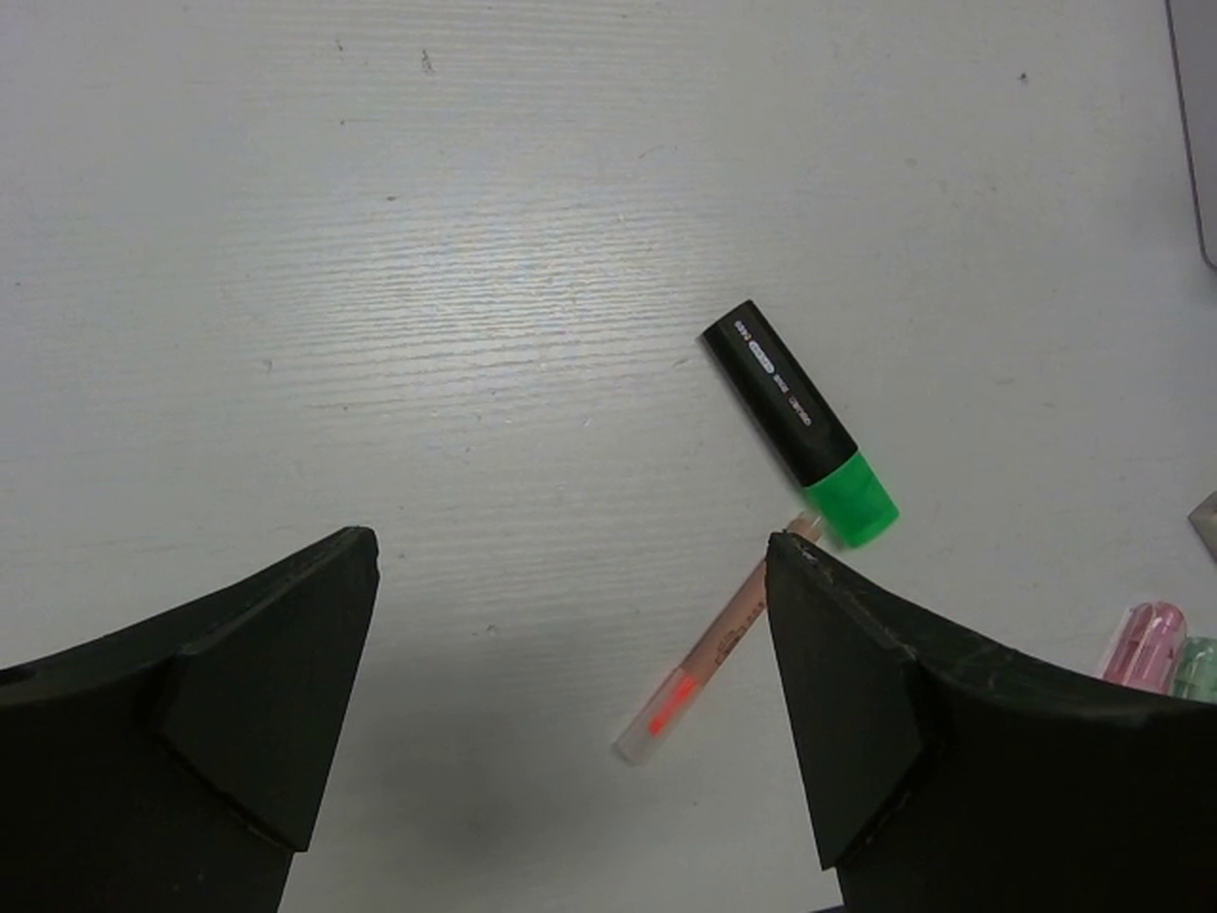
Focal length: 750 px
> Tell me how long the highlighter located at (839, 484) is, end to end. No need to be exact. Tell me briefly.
close to 104 mm
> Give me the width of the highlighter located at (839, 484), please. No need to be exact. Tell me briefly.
Something like 25 mm.
